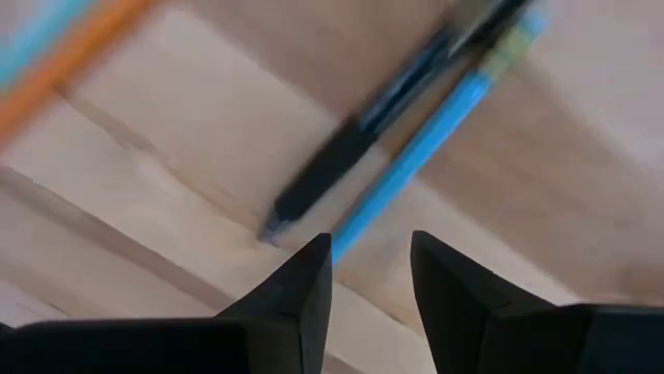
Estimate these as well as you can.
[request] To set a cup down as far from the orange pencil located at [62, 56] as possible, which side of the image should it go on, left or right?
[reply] right
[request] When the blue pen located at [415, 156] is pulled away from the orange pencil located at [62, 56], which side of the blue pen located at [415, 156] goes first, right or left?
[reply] right
